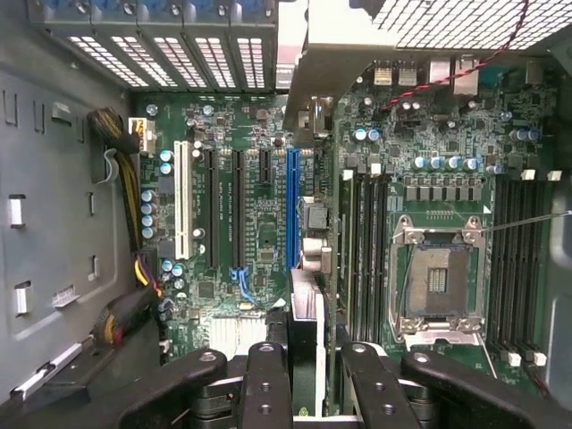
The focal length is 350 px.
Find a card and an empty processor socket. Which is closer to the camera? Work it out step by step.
Card: pixel (306, 340), depth ≈ 11.9 cm
Empty processor socket: pixel (440, 278), depth ≈ 27.8 cm
Compare the depths: 11.9 < 27.8
Closer to the camera: card
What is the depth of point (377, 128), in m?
0.268
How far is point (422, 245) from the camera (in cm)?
27.4
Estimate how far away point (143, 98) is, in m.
0.260
